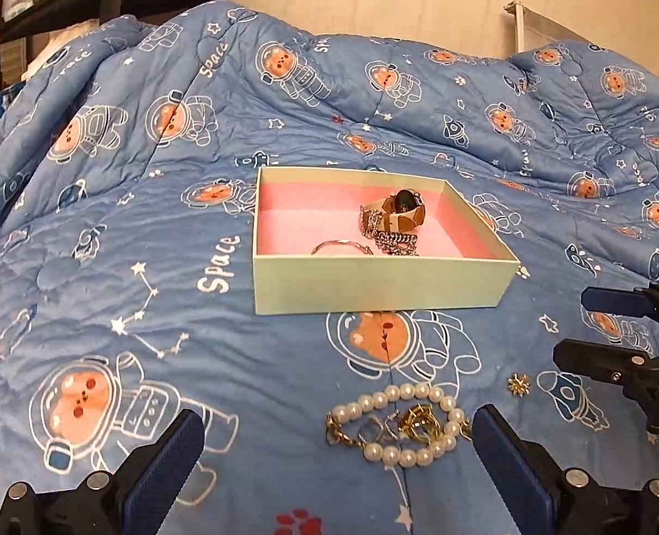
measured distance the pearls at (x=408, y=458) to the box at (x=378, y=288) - 113 mm
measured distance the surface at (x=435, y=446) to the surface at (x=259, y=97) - 511 mm
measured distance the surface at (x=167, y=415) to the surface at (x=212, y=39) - 494 mm
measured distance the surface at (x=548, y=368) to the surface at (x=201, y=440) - 232 mm
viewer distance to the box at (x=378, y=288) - 223 mm
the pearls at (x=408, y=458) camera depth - 144 mm
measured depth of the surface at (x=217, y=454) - 136 mm
